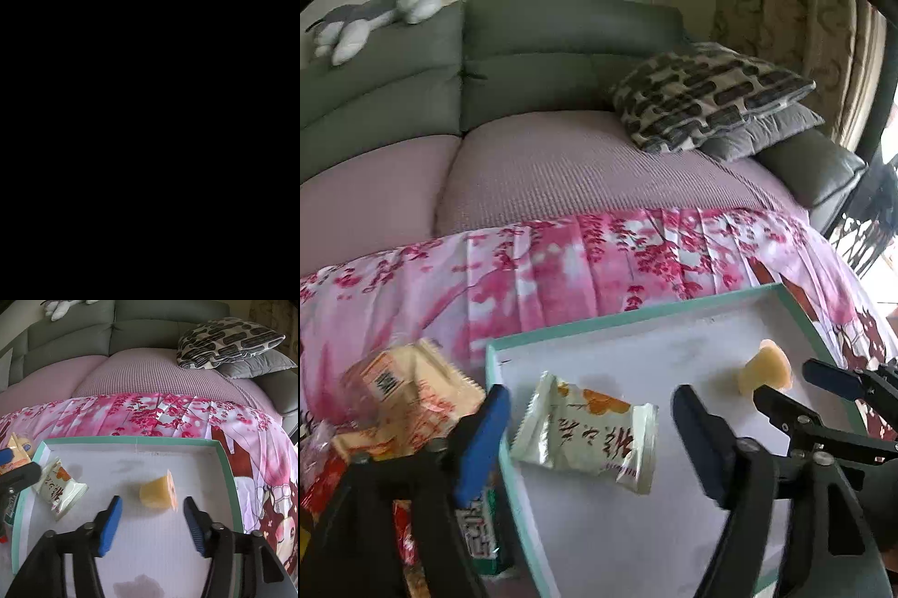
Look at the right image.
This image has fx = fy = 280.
Input: Can you estimate how far the surface at column 716, row 250 is from the surface at column 682, row 240?
Output: I get 46 millimeters.
Input: is the camera less than 110 millimeters away from the pink blossom-printed cloth at column 545, row 276
Return a boolean.
Output: false
Input: Okay, the surface at column 411, row 158 versus the surface at column 716, row 250: which one's closer to the camera?
Output: It's the surface at column 716, row 250.
